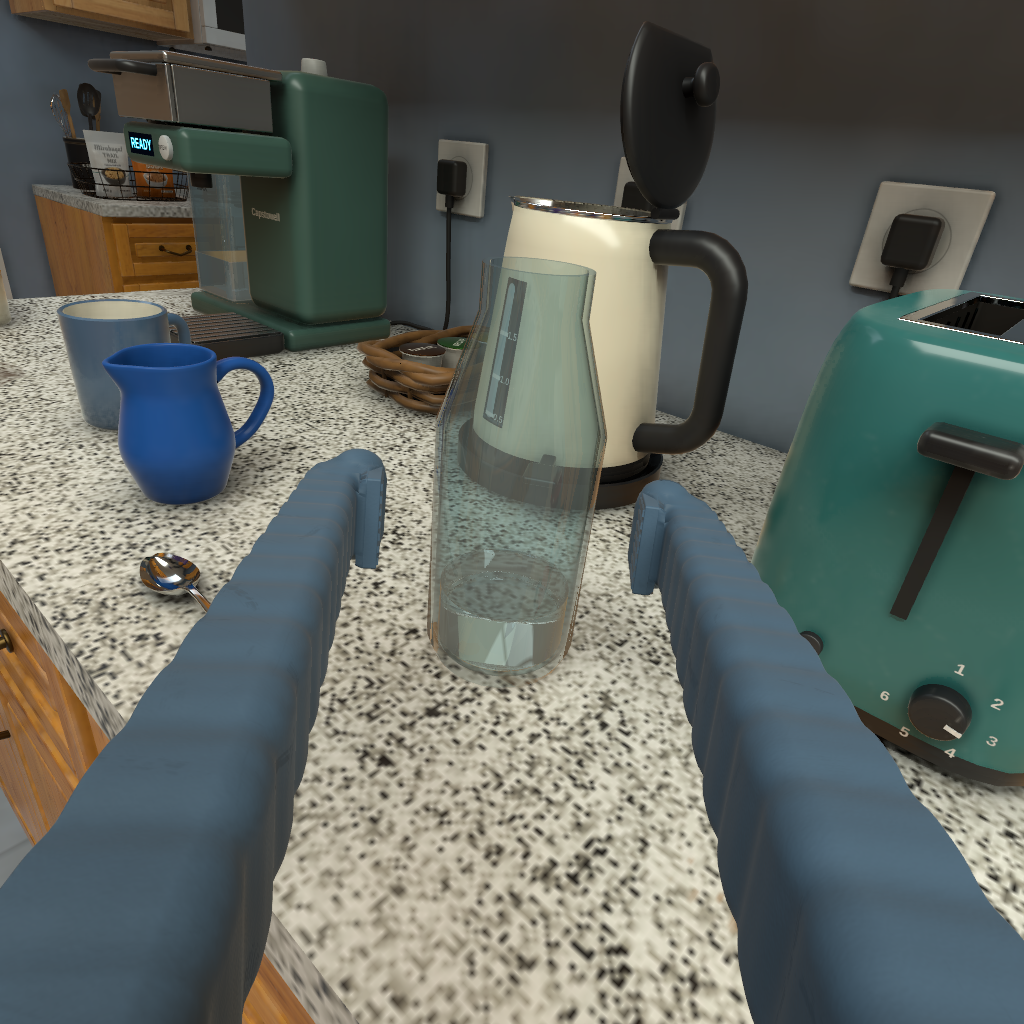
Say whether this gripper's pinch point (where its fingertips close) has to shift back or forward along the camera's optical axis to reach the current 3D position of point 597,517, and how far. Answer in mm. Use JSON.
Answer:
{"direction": "forward", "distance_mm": 212}

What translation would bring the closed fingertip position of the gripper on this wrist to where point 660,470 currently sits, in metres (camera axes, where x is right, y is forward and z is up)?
(0.128, 0.264, 0.038)

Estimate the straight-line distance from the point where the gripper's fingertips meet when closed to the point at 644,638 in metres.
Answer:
0.135

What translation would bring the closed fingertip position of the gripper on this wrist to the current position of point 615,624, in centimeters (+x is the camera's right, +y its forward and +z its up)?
(6.3, 9.3, -6.4)

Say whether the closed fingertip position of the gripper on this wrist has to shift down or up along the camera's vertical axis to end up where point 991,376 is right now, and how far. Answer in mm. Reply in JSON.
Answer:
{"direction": "up", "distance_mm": 56}

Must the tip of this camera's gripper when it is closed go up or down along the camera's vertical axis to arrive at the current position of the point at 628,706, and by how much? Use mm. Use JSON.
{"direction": "down", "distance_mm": 96}

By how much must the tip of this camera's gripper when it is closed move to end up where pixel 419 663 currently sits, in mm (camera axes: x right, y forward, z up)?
(-47, 47, -77)

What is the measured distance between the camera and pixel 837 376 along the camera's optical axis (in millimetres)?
304

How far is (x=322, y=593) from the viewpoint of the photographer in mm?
156

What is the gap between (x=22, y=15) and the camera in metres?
2.190

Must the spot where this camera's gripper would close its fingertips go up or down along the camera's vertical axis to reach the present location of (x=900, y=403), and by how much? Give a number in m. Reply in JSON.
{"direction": "up", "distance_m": 0.049}

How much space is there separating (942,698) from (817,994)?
0.896 feet

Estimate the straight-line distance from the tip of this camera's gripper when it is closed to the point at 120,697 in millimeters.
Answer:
200

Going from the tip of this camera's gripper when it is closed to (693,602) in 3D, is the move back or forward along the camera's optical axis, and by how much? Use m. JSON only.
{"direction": "back", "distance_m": 0.122}

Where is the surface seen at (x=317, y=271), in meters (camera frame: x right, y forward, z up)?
(-0.235, 0.804, 0.291)

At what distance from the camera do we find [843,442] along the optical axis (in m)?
0.301

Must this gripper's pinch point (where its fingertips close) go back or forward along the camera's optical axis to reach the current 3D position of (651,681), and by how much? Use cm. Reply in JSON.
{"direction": "forward", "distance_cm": 5.2}

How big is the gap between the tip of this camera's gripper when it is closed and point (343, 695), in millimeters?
121

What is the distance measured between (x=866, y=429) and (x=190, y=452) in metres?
0.403

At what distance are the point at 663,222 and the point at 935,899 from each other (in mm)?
471
